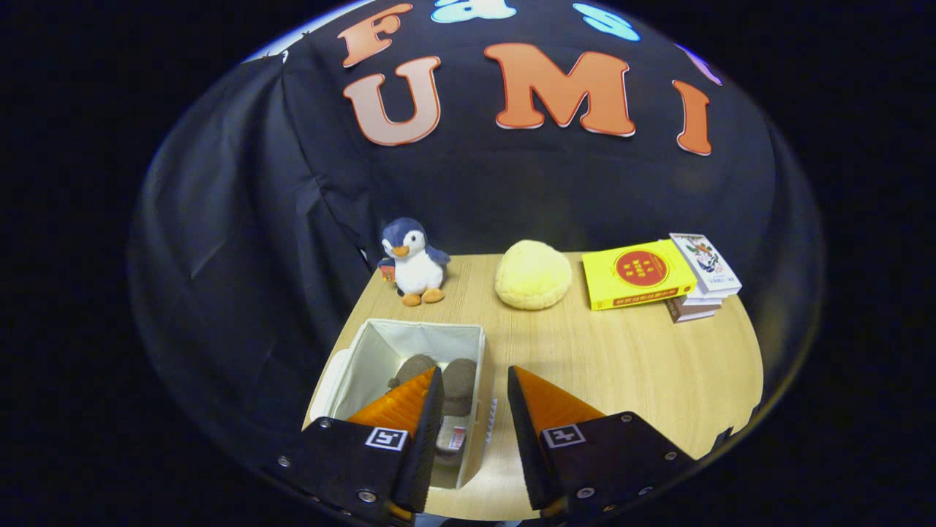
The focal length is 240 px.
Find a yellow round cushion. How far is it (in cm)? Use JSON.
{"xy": [532, 274], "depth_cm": 46.1}
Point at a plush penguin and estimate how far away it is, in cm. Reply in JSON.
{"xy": [413, 261], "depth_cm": 52.4}
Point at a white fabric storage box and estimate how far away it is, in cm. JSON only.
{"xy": [380, 350], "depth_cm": 36.0}
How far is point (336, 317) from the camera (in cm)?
85.9
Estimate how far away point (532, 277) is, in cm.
45.9
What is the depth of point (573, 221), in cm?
65.3
